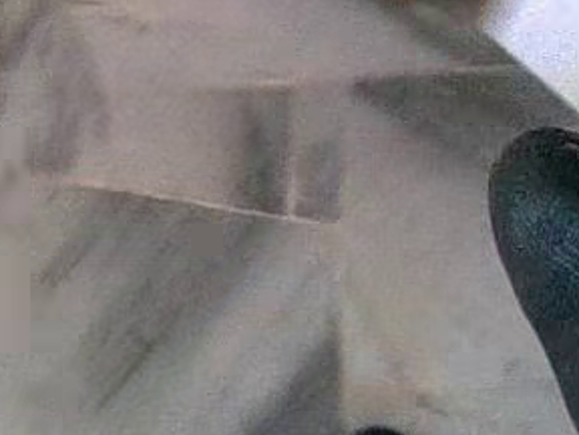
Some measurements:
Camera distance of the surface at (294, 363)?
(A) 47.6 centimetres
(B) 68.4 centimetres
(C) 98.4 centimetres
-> (B)
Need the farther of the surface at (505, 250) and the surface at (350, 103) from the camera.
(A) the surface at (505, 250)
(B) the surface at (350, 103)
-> (B)
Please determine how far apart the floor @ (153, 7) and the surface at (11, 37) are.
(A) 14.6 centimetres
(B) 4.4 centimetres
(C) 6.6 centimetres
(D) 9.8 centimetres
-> (A)
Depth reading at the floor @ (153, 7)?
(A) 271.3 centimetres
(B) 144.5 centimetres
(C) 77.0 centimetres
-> (C)
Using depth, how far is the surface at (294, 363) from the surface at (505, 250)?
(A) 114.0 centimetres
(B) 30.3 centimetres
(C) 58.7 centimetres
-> (C)
